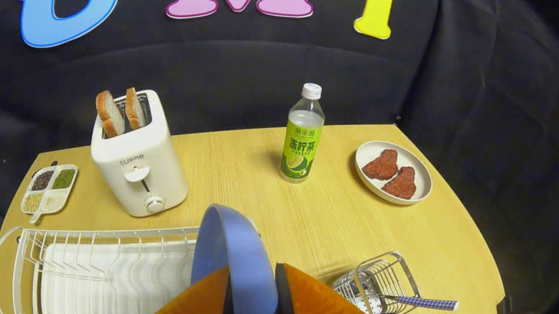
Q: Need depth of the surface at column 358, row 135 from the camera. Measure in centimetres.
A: 62.9 cm or so.
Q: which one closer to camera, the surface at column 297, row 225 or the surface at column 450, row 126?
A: Pretty sure it's the surface at column 297, row 225.
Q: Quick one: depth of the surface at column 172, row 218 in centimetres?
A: It's roughly 35.6 cm from the lens.
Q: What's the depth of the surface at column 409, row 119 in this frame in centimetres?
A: It's roughly 90.7 cm from the lens.
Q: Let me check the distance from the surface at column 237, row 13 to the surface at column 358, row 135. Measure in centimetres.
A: roughly 47.2 cm
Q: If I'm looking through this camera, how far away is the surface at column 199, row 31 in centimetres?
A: That's 42.2 cm.
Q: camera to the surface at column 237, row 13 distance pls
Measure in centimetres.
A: About 42.1 cm from the camera.
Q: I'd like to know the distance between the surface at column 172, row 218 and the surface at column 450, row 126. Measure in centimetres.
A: The distance is about 99.7 cm.
